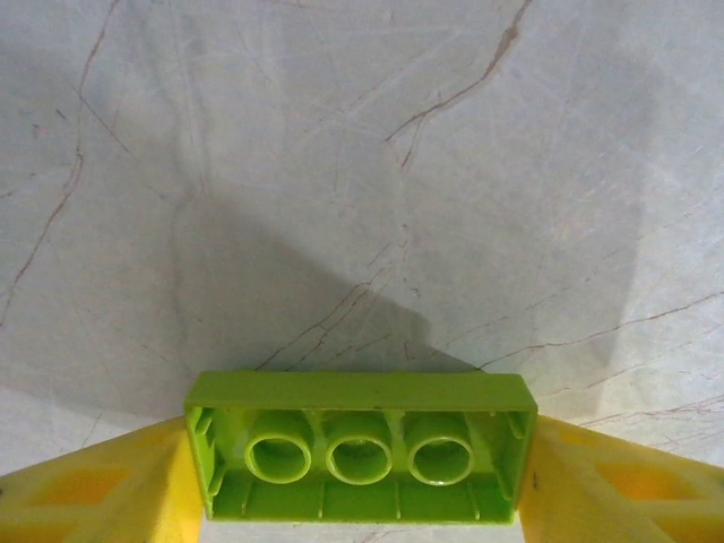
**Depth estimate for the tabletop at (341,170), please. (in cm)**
7.6 cm

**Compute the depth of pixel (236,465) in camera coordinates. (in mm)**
95 mm

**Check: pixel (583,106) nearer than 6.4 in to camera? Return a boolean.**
true

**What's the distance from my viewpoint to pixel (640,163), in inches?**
2.9 in

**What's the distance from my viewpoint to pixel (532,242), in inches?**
3.2 in

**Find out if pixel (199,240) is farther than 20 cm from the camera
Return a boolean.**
false

